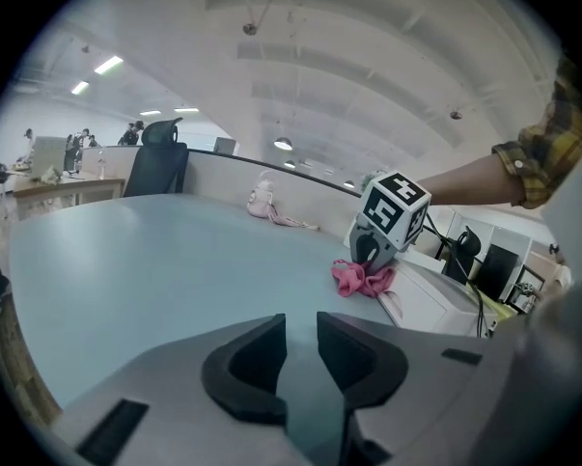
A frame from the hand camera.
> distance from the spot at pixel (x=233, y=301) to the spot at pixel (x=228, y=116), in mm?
The distance is about 4902 mm.
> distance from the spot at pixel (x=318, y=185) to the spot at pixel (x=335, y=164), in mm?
The distance is about 5475 mm.
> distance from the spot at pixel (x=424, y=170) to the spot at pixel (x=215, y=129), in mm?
The distance is about 6391 mm.
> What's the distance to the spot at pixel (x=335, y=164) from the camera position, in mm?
Estimated at 5327 mm.
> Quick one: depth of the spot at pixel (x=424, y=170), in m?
Depth: 2.921 m.
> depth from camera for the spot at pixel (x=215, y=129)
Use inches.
Approximately 156.7 in.
